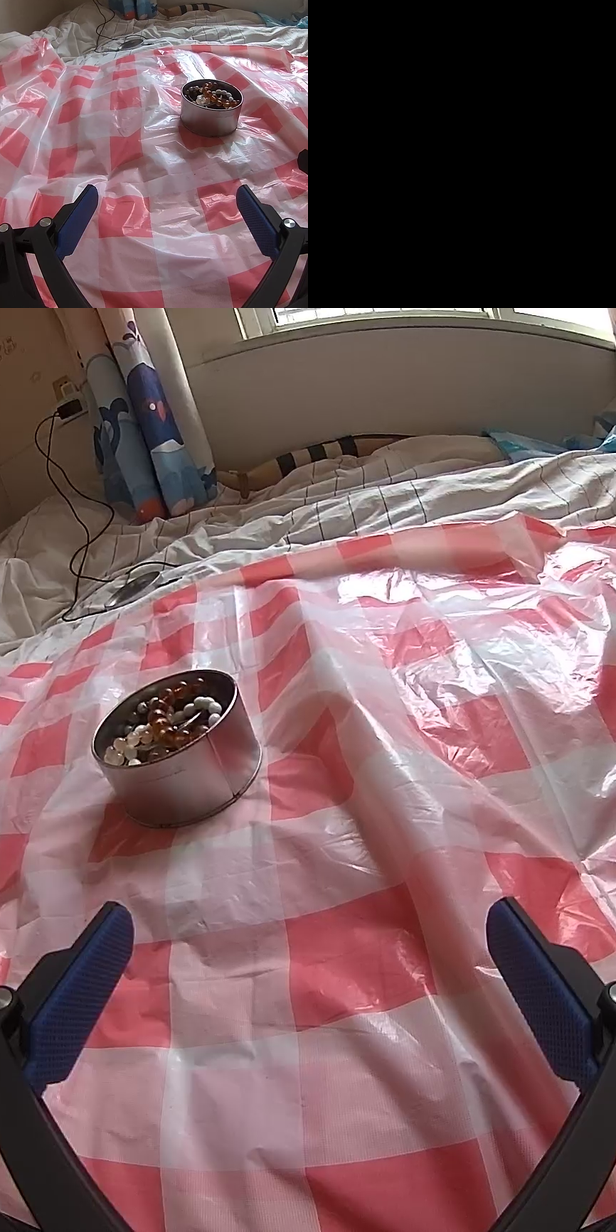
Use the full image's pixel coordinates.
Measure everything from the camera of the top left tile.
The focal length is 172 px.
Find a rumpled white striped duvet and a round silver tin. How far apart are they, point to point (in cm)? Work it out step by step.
Rumpled white striped duvet: pixel (195, 32), depth ≈ 63.2 cm
Round silver tin: pixel (210, 120), depth ≈ 22.9 cm
Gap in the image plane ≈ 43.5 cm
Depth gap = 63.2 - 22.9 = 40.3 cm
Straight-line distance = √(gap in the image plane² + depth gap²) = √(43.5² + 40.3²) = 59.3 cm
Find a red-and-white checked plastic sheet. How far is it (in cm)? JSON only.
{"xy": [139, 157], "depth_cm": 22.3}
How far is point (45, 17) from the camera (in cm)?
61.2
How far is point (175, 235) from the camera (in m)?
0.149
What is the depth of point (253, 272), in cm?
10.6
